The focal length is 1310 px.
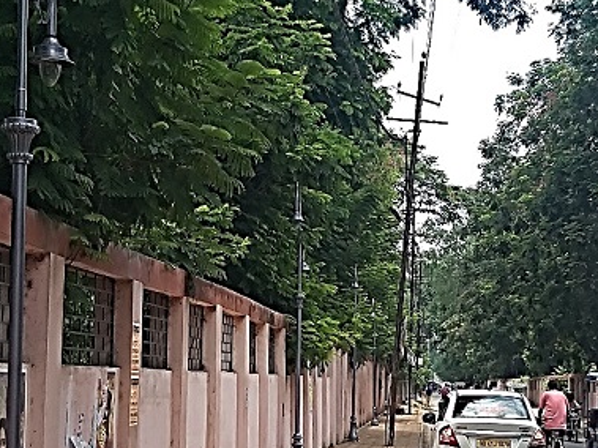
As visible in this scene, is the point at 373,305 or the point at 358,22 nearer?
the point at 358,22

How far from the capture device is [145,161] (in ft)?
31.8

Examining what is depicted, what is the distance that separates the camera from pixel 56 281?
9639 millimetres

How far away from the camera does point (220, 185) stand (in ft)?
32.8

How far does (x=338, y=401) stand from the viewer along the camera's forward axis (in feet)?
128

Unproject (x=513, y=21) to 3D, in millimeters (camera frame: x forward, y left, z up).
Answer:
(29469, -4813, 4538)

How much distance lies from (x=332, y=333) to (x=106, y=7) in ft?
64.5

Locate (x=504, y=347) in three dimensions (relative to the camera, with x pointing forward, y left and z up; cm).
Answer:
(5693, -898, -542)

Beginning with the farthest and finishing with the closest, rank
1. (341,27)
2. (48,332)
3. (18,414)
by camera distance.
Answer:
(341,27) → (48,332) → (18,414)

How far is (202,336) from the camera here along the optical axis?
16.2m

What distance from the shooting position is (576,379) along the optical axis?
189 ft

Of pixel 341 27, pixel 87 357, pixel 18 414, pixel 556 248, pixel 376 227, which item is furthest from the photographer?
pixel 556 248

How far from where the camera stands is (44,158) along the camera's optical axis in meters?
9.05

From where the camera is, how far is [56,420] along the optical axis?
9.55 meters

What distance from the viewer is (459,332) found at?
64860 millimetres

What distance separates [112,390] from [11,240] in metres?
3.71

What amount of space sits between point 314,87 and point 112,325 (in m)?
11.4

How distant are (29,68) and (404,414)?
66.9 m

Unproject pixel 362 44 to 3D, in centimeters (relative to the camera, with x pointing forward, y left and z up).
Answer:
(2595, -125, 353)

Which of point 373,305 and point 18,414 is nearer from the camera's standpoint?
point 18,414

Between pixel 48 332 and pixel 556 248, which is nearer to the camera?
pixel 48 332

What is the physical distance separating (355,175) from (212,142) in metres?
17.9

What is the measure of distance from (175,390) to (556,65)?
32584 millimetres
